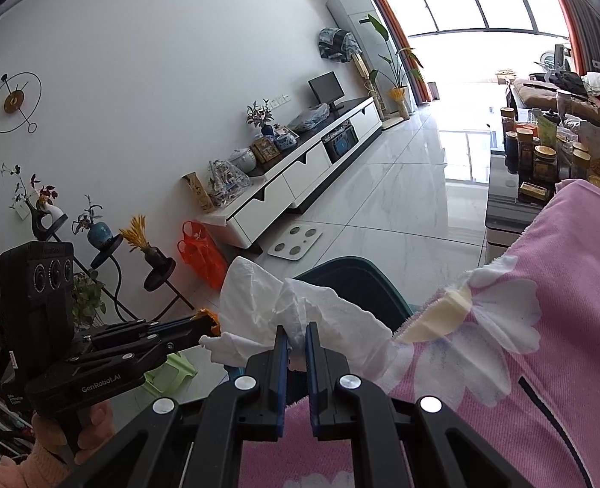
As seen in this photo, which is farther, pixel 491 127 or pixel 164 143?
pixel 164 143

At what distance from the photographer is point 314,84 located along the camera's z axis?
217.2 centimetres

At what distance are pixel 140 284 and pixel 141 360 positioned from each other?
1.622m

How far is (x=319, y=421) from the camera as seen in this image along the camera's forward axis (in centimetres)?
6.1

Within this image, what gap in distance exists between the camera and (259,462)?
0.120 metres

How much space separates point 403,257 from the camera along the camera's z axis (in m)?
1.169

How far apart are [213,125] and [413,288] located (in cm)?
161.6

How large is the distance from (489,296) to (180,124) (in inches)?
72.54

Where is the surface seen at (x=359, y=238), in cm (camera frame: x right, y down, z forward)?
(31.8, -3.0, 139.5)

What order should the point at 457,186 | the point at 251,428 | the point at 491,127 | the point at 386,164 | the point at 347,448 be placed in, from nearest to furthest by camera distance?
the point at 251,428 → the point at 347,448 → the point at 491,127 → the point at 457,186 → the point at 386,164

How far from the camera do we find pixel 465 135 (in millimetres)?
1861

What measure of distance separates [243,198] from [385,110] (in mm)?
2190

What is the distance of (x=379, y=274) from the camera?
270 mm

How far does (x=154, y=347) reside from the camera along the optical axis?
0.134 meters

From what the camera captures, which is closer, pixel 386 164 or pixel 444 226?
pixel 444 226

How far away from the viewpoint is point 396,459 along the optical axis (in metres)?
0.042

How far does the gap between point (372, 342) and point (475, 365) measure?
0.067m

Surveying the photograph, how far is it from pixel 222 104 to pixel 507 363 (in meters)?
2.034

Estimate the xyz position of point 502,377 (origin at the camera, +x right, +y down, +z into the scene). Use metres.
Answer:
(0.117, 0.072, 0.101)

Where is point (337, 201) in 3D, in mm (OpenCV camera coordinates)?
(262, -296, 1803)

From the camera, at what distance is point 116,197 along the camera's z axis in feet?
4.225

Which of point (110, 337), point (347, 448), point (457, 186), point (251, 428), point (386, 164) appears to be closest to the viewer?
point (251, 428)

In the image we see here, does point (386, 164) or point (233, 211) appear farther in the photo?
point (386, 164)
